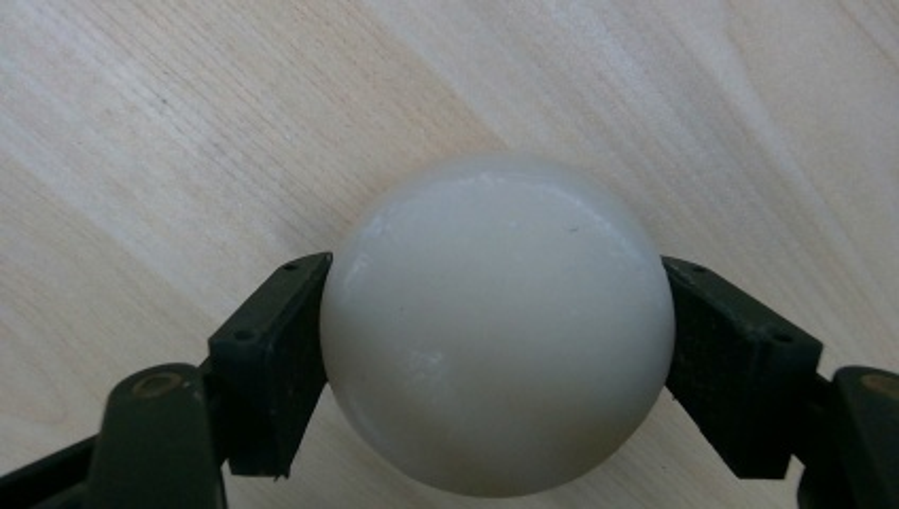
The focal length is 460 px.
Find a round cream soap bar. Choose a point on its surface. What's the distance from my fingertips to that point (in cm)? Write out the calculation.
Where the fingertips would meet: at (485, 281), depth ≈ 11.2 cm
Round cream soap bar: at (497, 312), depth ≈ 7.5 cm
Forward = object depth − fingertip depth = 7.5 − 11.2 = -3.7 cm
Right of the fingertips ≈ -0.1 cm
Down from the fingertips ≈ 0.3 cm
Total distance = √(forward² + right² + down²) = √((-3.7)² + (-0.1)² + 0.3²) = 3.7 cm
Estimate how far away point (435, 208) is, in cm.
7.5
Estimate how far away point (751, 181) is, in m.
0.11
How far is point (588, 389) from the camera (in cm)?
7.8
